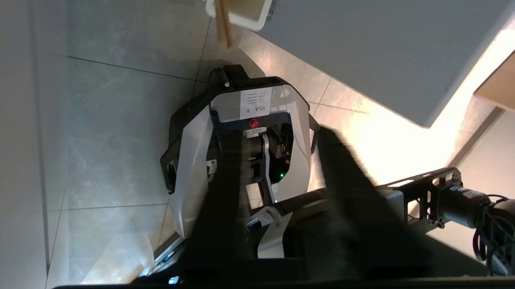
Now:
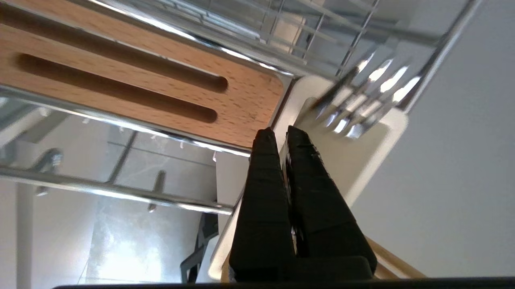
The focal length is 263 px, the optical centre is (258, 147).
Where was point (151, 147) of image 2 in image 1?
[109, 59]
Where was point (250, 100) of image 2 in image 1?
out of view
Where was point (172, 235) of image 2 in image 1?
[144, 155]
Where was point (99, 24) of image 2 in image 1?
out of view
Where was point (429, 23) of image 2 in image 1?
out of view
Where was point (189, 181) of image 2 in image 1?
[153, 94]
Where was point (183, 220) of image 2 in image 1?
[152, 137]
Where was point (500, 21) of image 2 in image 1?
out of view
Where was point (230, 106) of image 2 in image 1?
out of view
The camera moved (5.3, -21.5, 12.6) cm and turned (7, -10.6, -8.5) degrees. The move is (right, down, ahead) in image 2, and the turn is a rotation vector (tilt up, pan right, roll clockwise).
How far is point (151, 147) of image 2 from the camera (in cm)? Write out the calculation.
Same point in image 1: (109, 59)
Lens distortion: small
Without the rotation = (109, 59) rotated by (-7, 10.6, 8.5) degrees = (182, 83)
Shift in y = 83 − 147 = -64 px
Pixels from centre = 83 − 147 = -64 px
Depth = (focal length × move down − pixels from centre × move ahead) / shift = (263 × (-21.5) − (-64) × 12.6) / (-64) = (-5654.5 − (-806.4)) / (-64) = -4848.1 / (-64) = 75.8 cm
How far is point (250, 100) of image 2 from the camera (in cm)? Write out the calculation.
Same point in image 1: out of view, so can't triangulate
Estimated depth ≈ 14.1 cm
